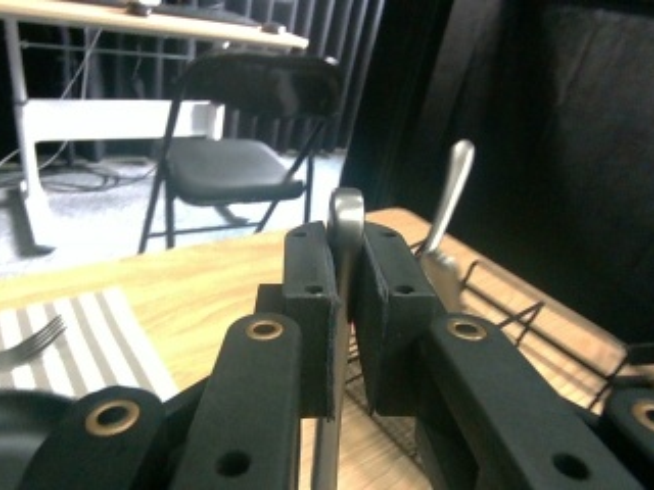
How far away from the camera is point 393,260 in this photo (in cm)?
8.9

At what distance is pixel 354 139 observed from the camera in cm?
168.7

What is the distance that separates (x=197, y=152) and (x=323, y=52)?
1.453m

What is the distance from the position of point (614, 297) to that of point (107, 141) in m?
2.109

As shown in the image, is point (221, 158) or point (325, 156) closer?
point (221, 158)

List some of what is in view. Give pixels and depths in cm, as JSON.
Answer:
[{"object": "silver handle", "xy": [452, 192], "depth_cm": 37.1}, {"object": "knife", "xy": [346, 231], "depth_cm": 9.7}]

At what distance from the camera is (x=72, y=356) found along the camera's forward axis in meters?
0.360

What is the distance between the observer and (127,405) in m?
0.056

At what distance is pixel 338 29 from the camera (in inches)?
95.16

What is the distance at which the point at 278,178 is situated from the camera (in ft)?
4.027

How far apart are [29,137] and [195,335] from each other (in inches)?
60.42

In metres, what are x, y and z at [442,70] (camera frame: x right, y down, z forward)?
(0.387, -0.593, 1.530)

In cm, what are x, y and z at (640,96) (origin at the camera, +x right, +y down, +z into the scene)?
(78.9, -37.5, 116.8)

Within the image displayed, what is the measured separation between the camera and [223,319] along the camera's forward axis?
0.443m

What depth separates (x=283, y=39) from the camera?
1.510 m

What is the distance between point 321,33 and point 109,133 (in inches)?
50.15

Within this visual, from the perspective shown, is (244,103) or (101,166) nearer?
(244,103)

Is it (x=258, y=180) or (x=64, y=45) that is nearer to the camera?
(x=258, y=180)
